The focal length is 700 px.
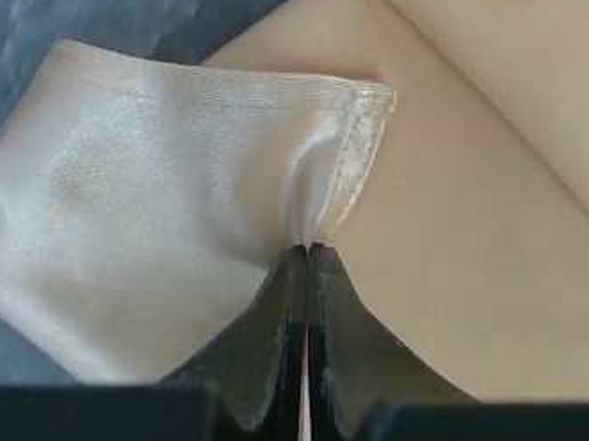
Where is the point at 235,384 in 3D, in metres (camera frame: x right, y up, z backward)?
(-0.007, -0.019, -0.081)

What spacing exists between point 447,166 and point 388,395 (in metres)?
0.077

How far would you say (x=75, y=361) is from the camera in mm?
149

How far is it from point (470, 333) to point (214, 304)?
5.6 centimetres

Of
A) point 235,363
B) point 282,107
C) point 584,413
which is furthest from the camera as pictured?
point 282,107

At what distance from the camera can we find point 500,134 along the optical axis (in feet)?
0.468

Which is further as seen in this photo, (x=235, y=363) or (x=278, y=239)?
(x=278, y=239)

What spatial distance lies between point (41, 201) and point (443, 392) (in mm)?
95

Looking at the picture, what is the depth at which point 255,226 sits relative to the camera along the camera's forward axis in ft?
0.465

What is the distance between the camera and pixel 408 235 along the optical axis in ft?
0.482

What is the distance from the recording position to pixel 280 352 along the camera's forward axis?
91mm

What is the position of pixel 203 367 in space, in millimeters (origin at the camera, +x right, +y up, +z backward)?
(-11, -18, -88)

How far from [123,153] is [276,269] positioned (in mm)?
39

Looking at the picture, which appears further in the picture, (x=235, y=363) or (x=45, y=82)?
(x=45, y=82)

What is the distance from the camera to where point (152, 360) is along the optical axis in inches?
5.85

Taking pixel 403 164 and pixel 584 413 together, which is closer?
pixel 584 413

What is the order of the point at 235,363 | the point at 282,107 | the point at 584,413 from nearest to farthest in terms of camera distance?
the point at 584,413, the point at 235,363, the point at 282,107

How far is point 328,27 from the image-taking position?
0.136 meters

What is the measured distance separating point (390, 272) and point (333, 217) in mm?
18

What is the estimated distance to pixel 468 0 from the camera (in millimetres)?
130

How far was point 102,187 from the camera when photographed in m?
0.140

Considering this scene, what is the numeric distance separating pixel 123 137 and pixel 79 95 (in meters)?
0.012

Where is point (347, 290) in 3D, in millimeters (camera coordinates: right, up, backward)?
(9, -12, -117)
